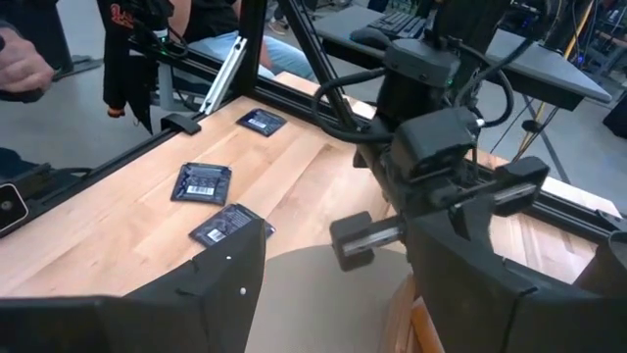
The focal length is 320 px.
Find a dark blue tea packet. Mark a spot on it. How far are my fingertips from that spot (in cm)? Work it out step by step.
Where the fingertips would meet: at (341, 233), depth ≈ 10.9 cm
Dark blue tea packet: at (203, 180), depth ≈ 41.5 cm
Ahead = object depth − fingertip depth = 41.5 − 10.9 = 30.6 cm
Right of the fingertips ≈ -15.1 cm
Down from the fingertips ≈ -1.6 cm
Distance = √(ahead² + right² + down²) = √(30.6² + (-15.1)² + (-1.6)²) = 34.2 cm
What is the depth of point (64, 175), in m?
0.351
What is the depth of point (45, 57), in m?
1.987
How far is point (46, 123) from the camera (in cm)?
168.3
